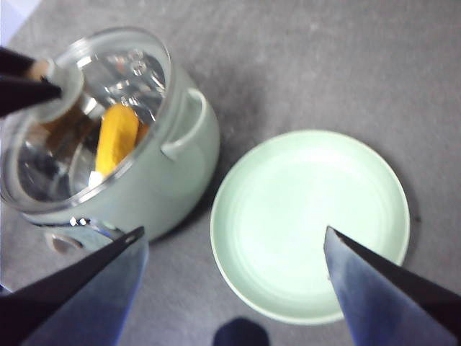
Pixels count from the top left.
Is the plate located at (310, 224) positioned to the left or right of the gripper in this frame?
right
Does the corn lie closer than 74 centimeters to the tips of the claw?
Yes
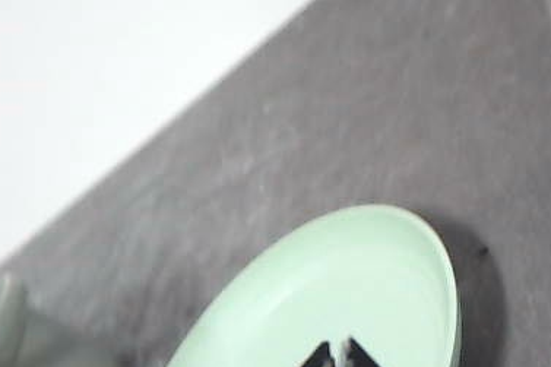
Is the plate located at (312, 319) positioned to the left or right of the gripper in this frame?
left
